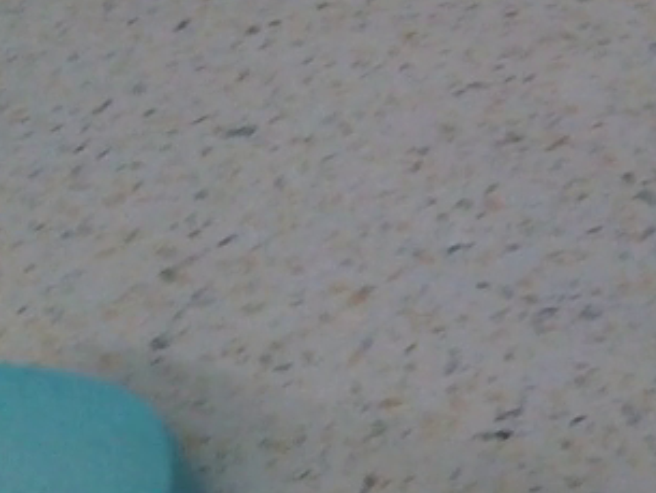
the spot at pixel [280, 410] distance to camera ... 172 mm
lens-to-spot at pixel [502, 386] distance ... 167 mm
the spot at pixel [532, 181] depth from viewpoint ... 197 mm
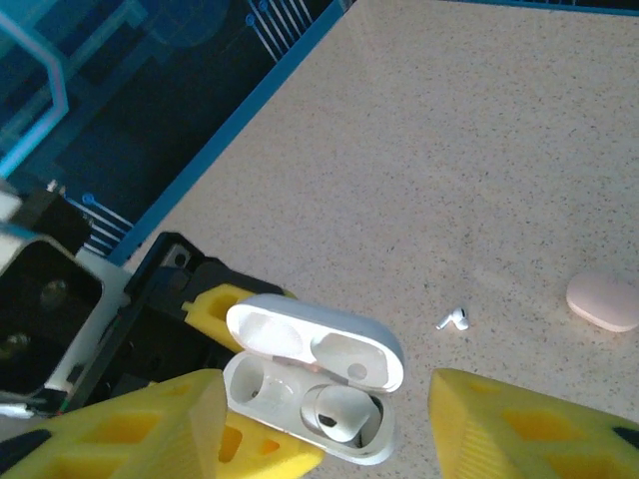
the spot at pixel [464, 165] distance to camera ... 480 mm
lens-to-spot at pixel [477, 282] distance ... 408 mm
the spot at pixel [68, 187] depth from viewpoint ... 639 mm
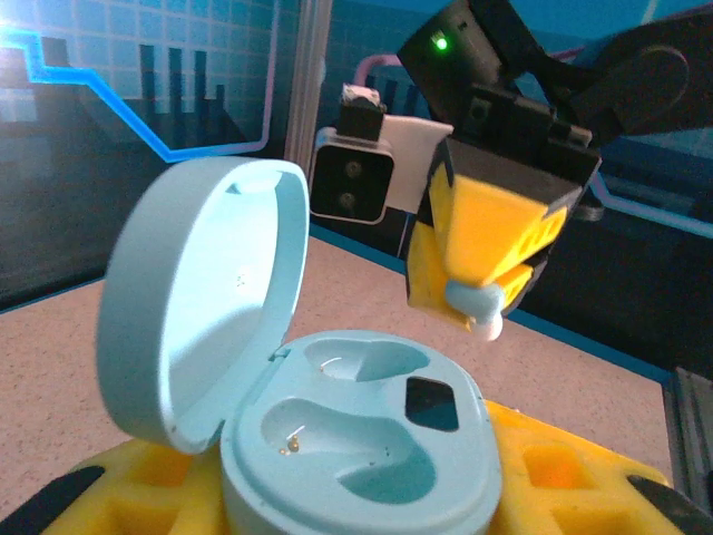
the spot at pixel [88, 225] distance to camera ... 572 mm
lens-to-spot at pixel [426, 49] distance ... 255 mm
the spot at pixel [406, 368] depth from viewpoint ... 88 mm
